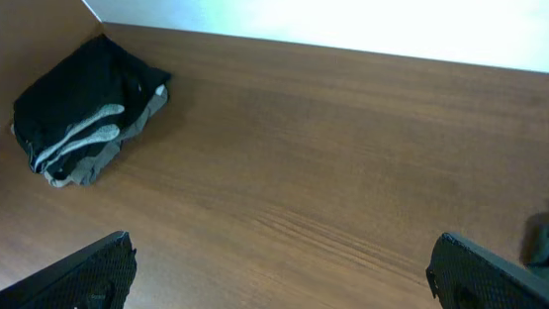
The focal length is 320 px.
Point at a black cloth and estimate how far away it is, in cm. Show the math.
Position in the image: (102, 76)
Edge pixels: (24, 148), (139, 59)
Size in the image = sqrt((139 - 24)^2 + (148 - 59)^2) = 145 px
True size: about 29.5 cm
Distance = focal length * true size / size in the image = 320 * 29.5 / 145 = 65.1 cm
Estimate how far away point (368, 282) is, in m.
0.453
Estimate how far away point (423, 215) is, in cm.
48.5
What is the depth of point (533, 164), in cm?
48.9
